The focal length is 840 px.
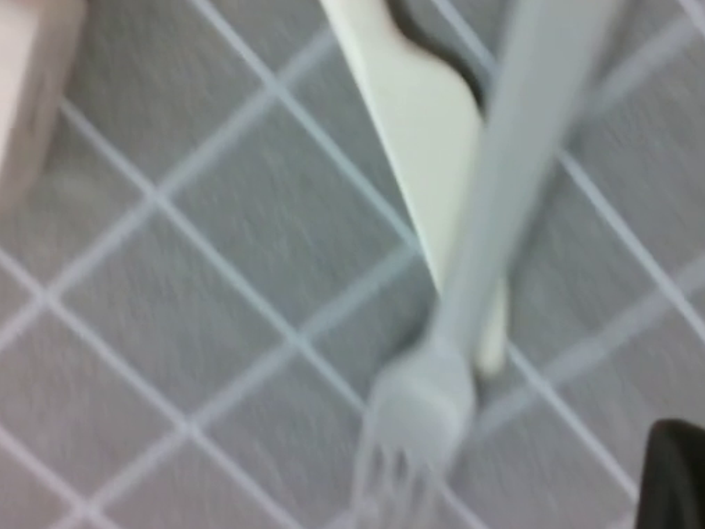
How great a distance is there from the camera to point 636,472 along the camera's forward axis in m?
0.236

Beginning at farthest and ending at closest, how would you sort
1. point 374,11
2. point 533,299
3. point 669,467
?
point 533,299
point 374,11
point 669,467

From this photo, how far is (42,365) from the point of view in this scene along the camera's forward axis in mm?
230

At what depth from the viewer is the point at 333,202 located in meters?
0.211

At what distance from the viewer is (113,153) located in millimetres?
206

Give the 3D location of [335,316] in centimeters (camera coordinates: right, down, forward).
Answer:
(-0.4, 1.4, 22.3)

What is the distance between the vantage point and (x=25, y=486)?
24.5 cm

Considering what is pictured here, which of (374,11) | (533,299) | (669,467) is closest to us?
(669,467)

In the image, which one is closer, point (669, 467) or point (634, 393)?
point (669, 467)

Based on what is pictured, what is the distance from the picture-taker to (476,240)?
0.204 m

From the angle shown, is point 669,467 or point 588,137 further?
point 588,137

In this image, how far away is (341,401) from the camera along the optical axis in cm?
23.2

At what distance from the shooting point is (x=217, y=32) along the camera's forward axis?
191 millimetres

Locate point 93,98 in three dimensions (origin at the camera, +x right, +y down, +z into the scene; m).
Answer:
(-0.060, -0.039, 0.198)

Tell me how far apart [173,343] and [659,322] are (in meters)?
0.130

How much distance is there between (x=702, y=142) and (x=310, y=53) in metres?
0.098

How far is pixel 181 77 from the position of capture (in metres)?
0.196

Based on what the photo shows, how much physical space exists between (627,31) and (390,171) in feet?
0.211

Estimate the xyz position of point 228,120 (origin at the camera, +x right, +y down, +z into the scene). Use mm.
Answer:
(-30, -34, 202)

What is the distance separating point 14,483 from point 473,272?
5.69 inches

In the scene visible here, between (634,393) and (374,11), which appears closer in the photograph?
(374,11)
